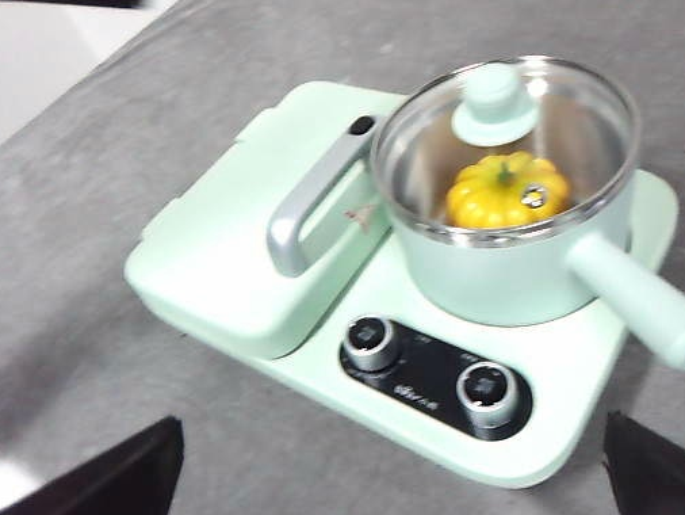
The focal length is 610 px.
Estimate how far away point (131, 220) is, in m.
0.643
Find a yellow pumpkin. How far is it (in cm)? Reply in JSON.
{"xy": [513, 189], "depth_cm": 39.3}
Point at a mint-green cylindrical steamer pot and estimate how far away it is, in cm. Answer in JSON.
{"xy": [535, 273], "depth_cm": 34.5}
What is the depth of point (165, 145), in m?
0.714
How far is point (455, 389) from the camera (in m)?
0.367
